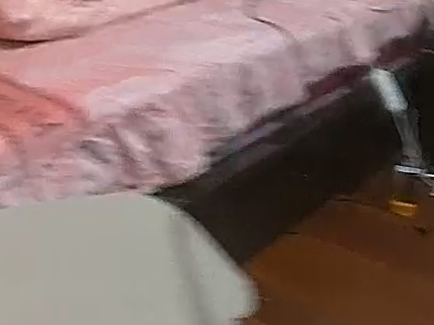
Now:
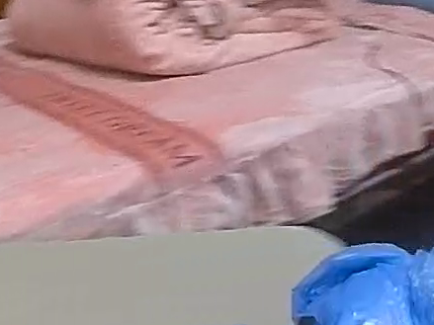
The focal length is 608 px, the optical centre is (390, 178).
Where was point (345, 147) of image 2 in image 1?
[219, 104]
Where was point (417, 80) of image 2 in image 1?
[296, 30]
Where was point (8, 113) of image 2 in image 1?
out of view
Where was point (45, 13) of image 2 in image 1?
out of view
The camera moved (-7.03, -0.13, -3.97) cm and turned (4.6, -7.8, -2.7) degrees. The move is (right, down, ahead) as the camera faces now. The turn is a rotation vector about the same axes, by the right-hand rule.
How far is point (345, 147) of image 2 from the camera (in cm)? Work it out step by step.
Same point in image 1: (219, 104)
Lens distortion: too large to triangulate
Depth ≈ 110.9 cm
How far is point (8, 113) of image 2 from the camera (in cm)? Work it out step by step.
Same point in image 1: out of view, so can't triangulate
Depth ≈ 90.4 cm
